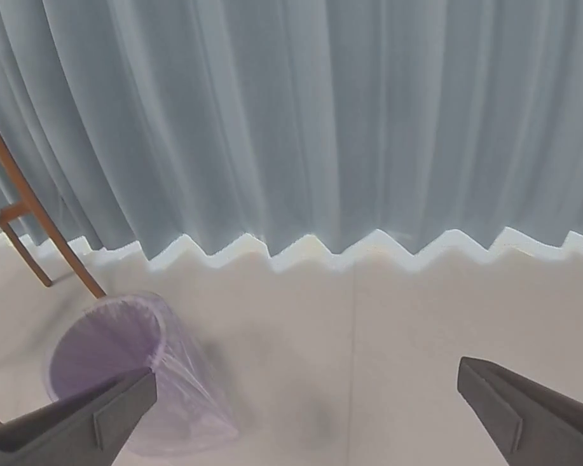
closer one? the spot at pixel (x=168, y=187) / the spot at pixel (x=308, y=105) The spot at pixel (x=308, y=105)
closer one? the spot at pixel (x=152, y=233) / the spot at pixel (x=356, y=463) The spot at pixel (x=356, y=463)
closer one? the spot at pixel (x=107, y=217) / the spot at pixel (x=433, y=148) The spot at pixel (x=433, y=148)
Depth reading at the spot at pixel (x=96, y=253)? Roughly 106.7 centimeters
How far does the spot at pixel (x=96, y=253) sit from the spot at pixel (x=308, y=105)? Roughly 89.8 centimeters
